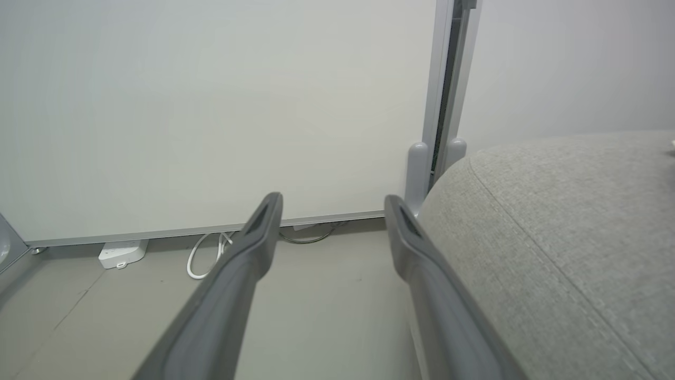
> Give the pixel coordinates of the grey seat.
(559, 227)
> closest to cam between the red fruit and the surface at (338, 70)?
not in view
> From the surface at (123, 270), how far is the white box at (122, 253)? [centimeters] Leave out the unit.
4.0
